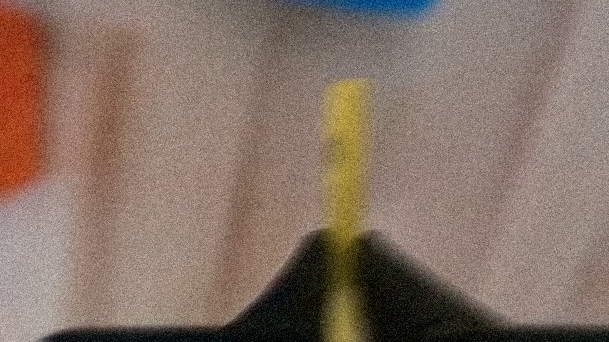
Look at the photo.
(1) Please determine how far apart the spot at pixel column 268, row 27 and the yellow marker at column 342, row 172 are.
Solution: That's roughly 12.7cm.
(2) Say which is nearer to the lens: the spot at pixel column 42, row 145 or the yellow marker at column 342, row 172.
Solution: Closer: the yellow marker at column 342, row 172
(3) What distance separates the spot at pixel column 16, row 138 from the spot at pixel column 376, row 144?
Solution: They're about 18.5cm apart.
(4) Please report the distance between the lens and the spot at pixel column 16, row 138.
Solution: It's roughly 19.8cm from the lens.
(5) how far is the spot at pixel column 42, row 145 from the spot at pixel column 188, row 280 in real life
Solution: Approximately 11.3cm.
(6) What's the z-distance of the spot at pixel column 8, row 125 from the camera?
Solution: 19.1cm, roughly.
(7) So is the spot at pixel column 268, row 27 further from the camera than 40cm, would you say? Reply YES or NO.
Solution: NO.
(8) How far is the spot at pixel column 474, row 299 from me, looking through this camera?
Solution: The spot at pixel column 474, row 299 sits about 20.0cm away.
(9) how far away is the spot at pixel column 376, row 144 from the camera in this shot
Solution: The spot at pixel column 376, row 144 sits about 19.6cm away.
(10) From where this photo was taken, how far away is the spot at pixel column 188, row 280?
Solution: That's 21.9cm.
